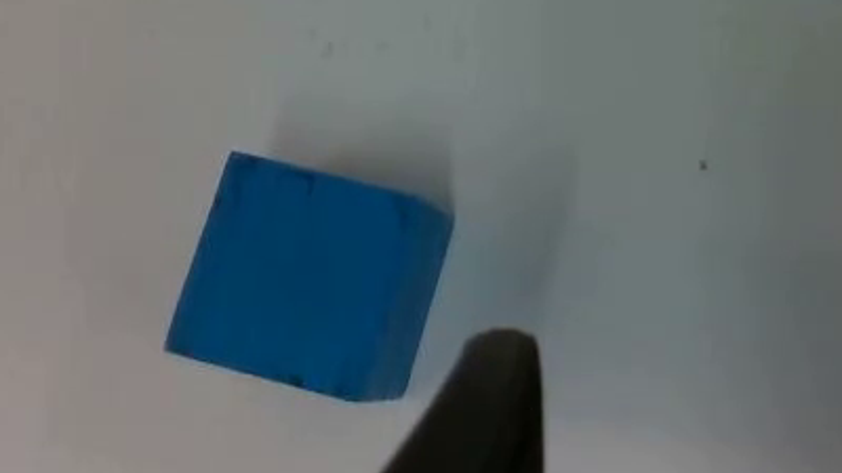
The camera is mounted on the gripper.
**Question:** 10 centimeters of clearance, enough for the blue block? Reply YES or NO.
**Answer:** YES

